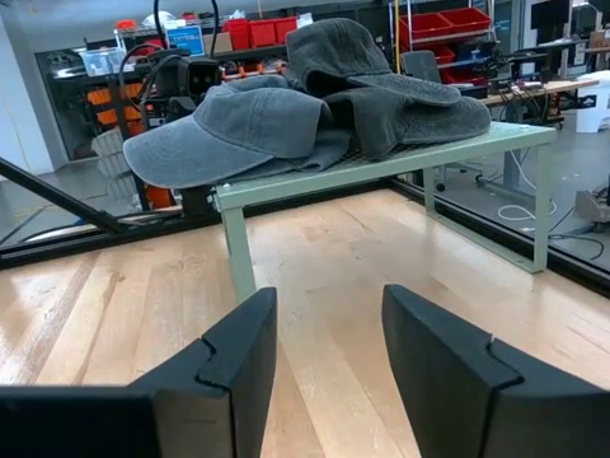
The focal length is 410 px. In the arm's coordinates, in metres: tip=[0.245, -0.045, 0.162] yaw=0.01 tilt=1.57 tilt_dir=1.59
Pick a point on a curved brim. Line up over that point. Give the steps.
Curved brim: pixel (178, 158)
Spot straight below the gripper: below the image
Error right in the image ≈ -0.117 m
Error up in the image ≈ 0.287 m
Image right, in the arm's axes = (cos(yaw), sin(yaw)) = (cos(0.01), sin(0.01)) = (1.000, 0.010)
Image up, in the arm's axes = (-sin(yaw), cos(yaw)) = (-0.010, 1.000)
Move = error right × image right + error up × image up = -0.117 × (1.000, 0.010) + 0.287 × (-0.010, 1.000) = (-0.120, 0.286) m
Target = tip + move = (0.245, -0.045) + (-0.120, 0.286) = (0.125, 0.241) m
Distance to move = √((-0.120)² + 0.286²) = 0.310 m
Lined up to begin with (within 0.02 m)? 0.310 ≥ 0.02, so no
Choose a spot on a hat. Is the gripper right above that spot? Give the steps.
Hat: pixel (336, 57)
Spot straight below the gripper: below the image
Error right in the image ≈ 0.043 m
Error up in the image ≈ 0.318 m
Image right, in the arm's axes = (cos(yaw), sin(yaw)) = (cos(0.01), sin(0.01)) = (1.000, 0.010)
Image up, in the arm's axes = (-sin(yaw), cos(yaw)) = (-0.010, 1.000)
Move = error right × image right + error up × image up = 0.043 × (1.000, 0.010) + 0.318 × (-0.010, 1.000) = (0.040, 0.318) m
Target = tip + move = (0.245, -0.045) + (0.040, 0.318) = (0.285, 0.273) m
Distance to move = √(0.040² + 0.318²) = 0.321 m
Lined up (within 0.02 m)? 0.321 ≥ 0.02, so no
